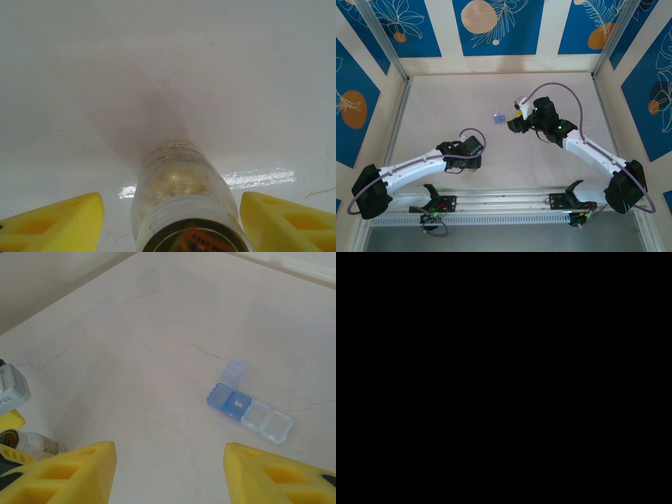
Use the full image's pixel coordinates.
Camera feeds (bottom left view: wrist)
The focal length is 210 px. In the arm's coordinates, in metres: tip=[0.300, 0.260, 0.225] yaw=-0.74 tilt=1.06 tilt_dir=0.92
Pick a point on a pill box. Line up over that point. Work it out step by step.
Pill box: pixel (249, 409)
Going straight down, the gripper lands at: (193, 492)
Gap right in the image ≈ 0.086 m
Gap up in the image ≈ 0.102 m
Image right, in the arm's axes = (cos(yaw), sin(yaw)) = (cos(-0.74), sin(-0.74)) = (0.738, -0.674)
Image up, in the arm's axes = (-sin(yaw), cos(yaw)) = (0.674, 0.738)
Move = gap right · image right + gap up · image up = 0.086 · (0.738, -0.674) + 0.102 · (0.674, 0.738) = (0.132, 0.017) m
Target = tip + move = (0.300, 0.260) + (0.132, 0.017) = (0.432, 0.277) m
Length of the move = √(0.132² + 0.017²) = 0.133 m
Lined up before moving (within 0.02 m)? 0.133 ≥ 0.02, so no
